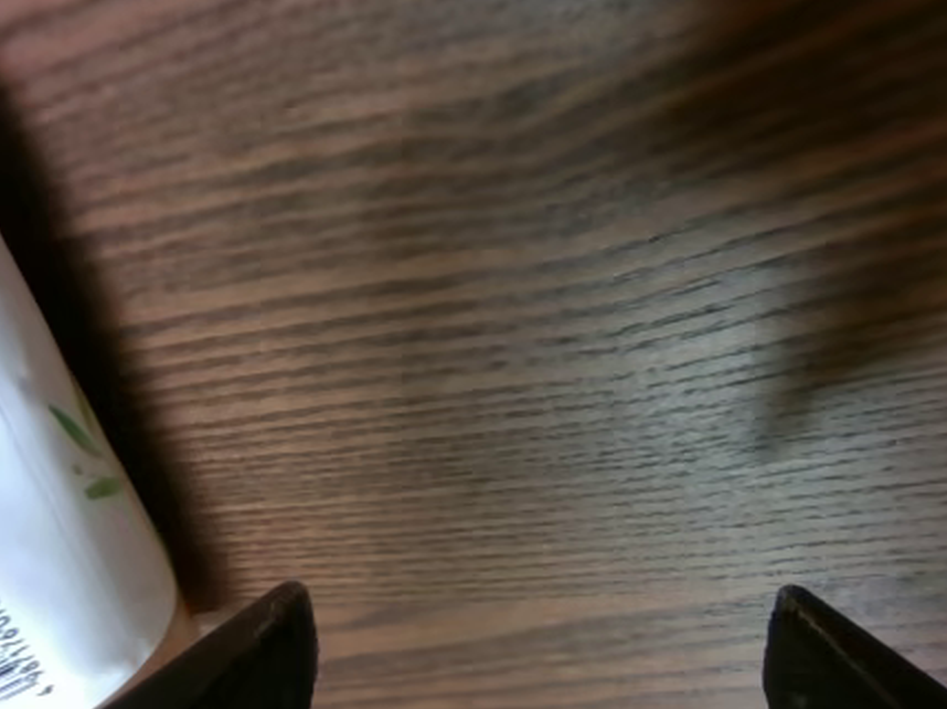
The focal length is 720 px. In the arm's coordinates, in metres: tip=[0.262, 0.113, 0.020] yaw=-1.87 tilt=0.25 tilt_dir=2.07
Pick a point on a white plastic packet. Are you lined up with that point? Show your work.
White plastic packet: pixel (5, 584)
Spot straight below the gripper: (568, 473)
Error right in the picture ≈ -0.078 m
Error up in the picture ≈ -0.003 m
Picture right, in the arm's axes = (cos(yaw), sin(yaw)) = (cos(-1.87), sin(-1.87)) = (-0.295, -0.956)
Picture up, in the arm's axes = (-sin(yaw), cos(yaw)) = (0.956, -0.295)
Move = error right × picture right + error up × picture up = -0.078 × (-0.295, -0.956) + (-0.003) × (0.956, -0.295) = (0.020, 0.075) m
Goal = tip + move = (0.262, 0.113) + (0.020, 0.075) = (0.282, 0.188) m
Distance to move = √(0.020² + 0.075²) = 0.078 m
Lined up (within 0.02 m)? 0.078 ≥ 0.02, so no
